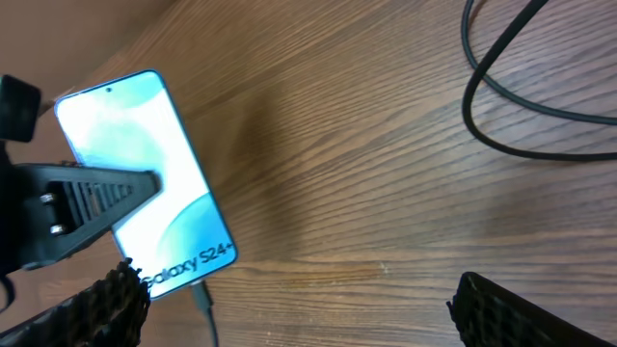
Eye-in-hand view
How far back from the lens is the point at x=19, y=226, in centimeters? 19.6 centimeters
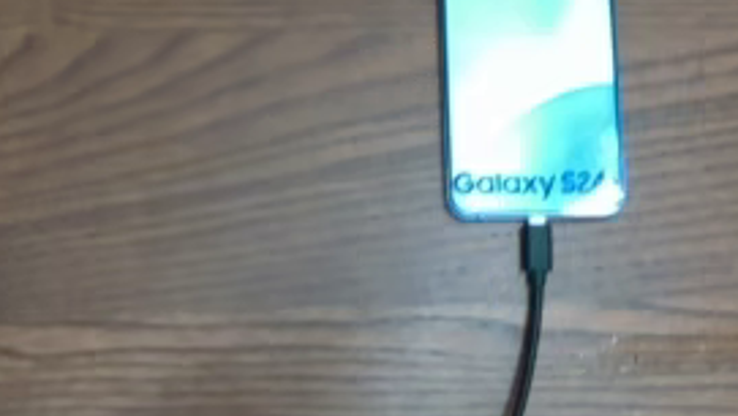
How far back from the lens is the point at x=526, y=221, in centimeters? 36.9 centimeters
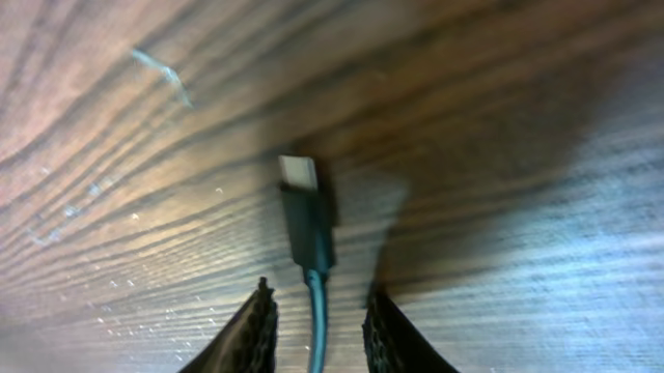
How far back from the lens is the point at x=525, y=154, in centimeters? 6.0 centimeters
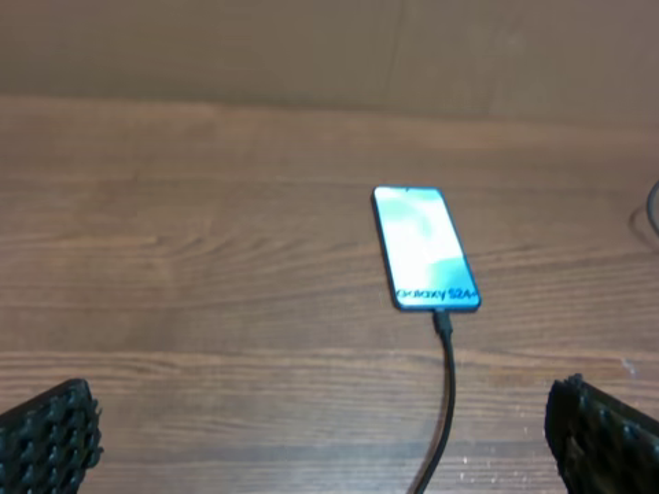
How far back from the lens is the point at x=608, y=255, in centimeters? 45.7 centimeters
